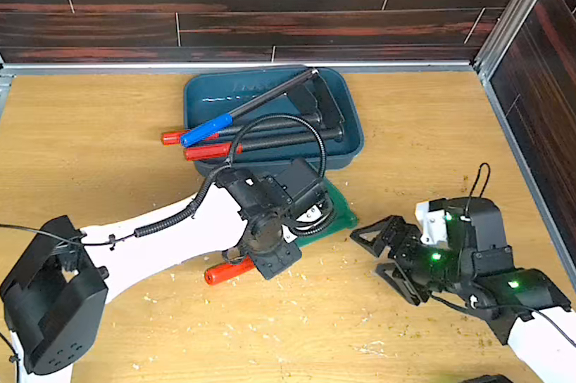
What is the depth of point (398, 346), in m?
0.840
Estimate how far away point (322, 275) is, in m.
0.918
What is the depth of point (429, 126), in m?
1.147
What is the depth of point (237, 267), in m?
0.767
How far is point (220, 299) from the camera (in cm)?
88.5
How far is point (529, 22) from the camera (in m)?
1.101
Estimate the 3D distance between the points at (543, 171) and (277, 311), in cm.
62.9
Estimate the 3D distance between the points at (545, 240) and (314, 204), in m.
0.571
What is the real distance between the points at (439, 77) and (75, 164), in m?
0.856
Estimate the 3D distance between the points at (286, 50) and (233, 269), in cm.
63.4
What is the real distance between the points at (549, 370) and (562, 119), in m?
0.621
